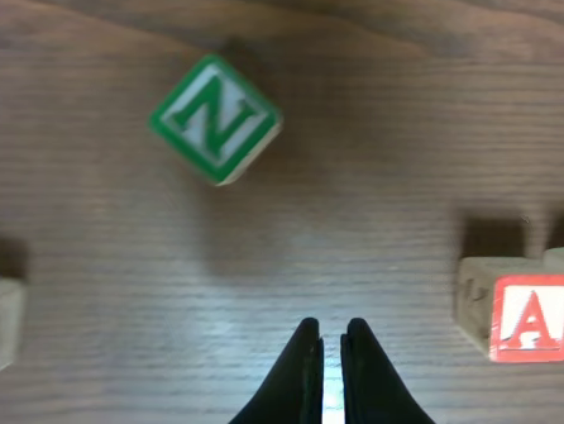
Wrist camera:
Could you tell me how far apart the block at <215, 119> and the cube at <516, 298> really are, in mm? About 113 mm
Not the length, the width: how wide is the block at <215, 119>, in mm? About 30 mm
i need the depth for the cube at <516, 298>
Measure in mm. About 137 mm
